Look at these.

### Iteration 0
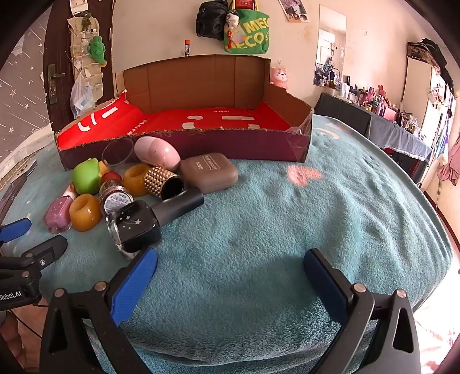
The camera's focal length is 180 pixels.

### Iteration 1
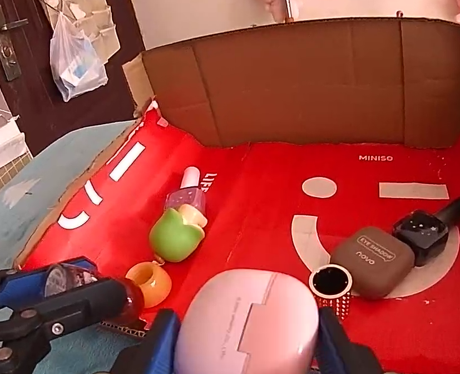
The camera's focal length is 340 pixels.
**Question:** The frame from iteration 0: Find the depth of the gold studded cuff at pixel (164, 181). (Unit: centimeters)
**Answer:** That's 13.1 centimetres.

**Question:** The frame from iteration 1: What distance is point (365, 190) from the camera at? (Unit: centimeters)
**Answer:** I'd say 28.5 centimetres.

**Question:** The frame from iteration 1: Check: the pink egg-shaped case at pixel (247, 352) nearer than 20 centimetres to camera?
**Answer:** yes

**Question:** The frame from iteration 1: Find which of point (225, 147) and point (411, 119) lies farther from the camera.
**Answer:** Point (225, 147), it's more distant.

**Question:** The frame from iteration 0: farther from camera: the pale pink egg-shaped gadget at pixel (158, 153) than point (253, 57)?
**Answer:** no

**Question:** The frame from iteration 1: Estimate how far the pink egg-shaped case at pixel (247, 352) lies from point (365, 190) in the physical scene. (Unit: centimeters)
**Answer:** 23.2 centimetres or so.

